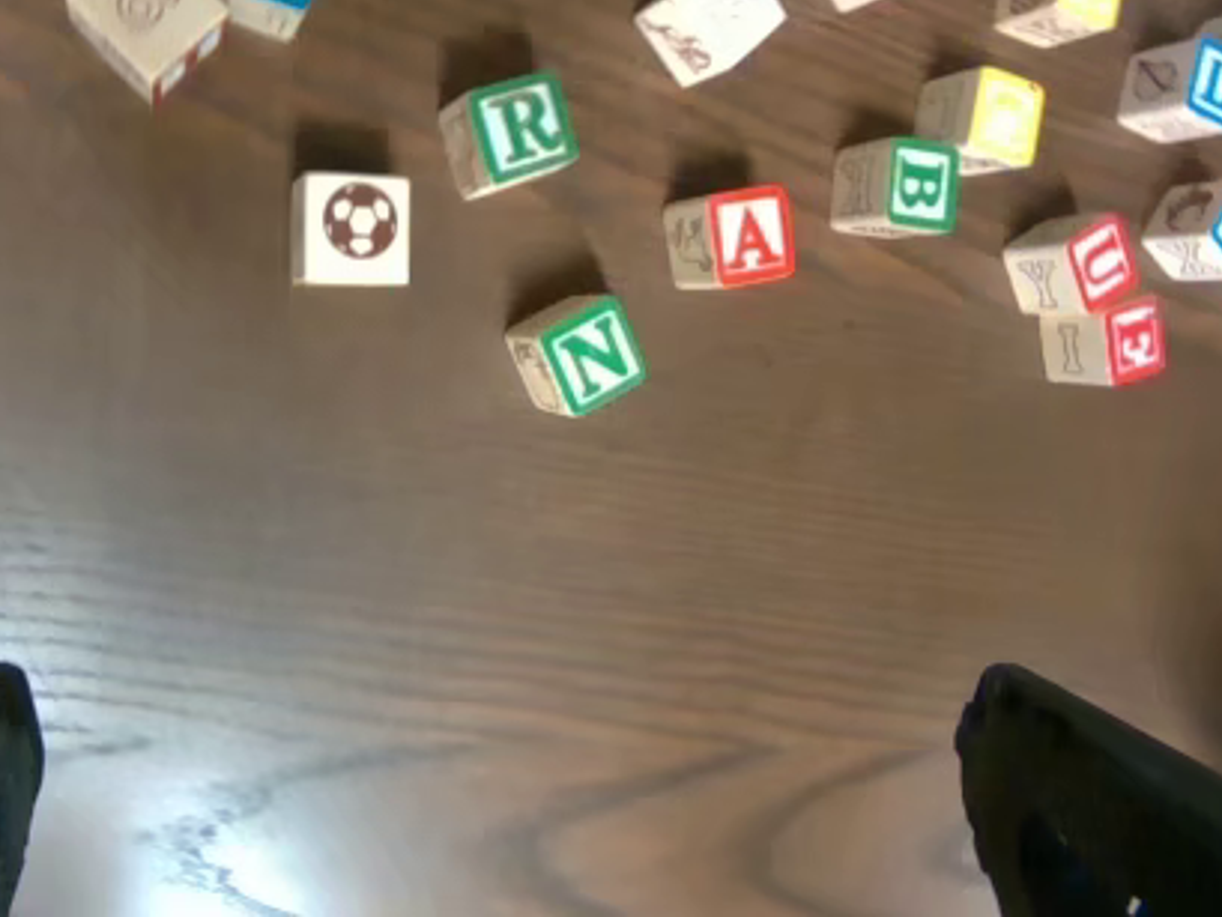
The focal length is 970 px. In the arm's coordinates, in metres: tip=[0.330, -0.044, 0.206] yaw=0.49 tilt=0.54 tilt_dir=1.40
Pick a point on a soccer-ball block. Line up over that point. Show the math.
Soccer-ball block: pixel (348, 204)
Spot straight below the gripper: (243, 465)
Offset right in the image ~ 0.025 m
Offset up in the image ~ 0.076 m
Image right, in the arm's axes = (cos(yaw), sin(yaw)) = (cos(0.49), sin(0.49)) = (0.882, 0.471)
Image up, in the arm's axes = (-sin(yaw), cos(yaw)) = (-0.471, 0.882)
Move = offset right * image right + offset up * image up = 0.025 * (0.882, 0.471) + 0.076 * (-0.471, 0.882) = (-0.014, 0.079) m
Goal = tip + move = (0.330, -0.044) + (-0.014, 0.079) = (0.316, 0.035) m
Distance to move = sqrt((-0.014)**2 + 0.079**2) = 0.080 m
Lined up to begin with (within 0.02 m)? 0.080 >= 0.02, so no
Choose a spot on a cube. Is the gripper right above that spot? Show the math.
Cube: pixel (575, 344)
Spot straight below the gripper: (243, 465)
Offset right in the image ~ 0.096 m
Offset up in the image ~ 0.037 m
Image right, in the arm's axes = (cos(yaw), sin(yaw)) = (cos(0.49), sin(0.49)) = (0.882, 0.471)
Image up, in the arm's axes = (-sin(yaw), cos(yaw)) = (-0.471, 0.882)
Move = offset right * image right + offset up * image up = 0.096 * (0.882, 0.471) + 0.037 * (-0.471, 0.882) = (0.067, 0.078) m
Goal = tip + move = (0.330, -0.044) + (0.067, 0.078) = (0.397, 0.034) m
Distance to move = sqrt(0.067**2 + 0.078**2) = 0.103 m
Lined up (within 0.02 m)? 0.103 >= 0.02, so no
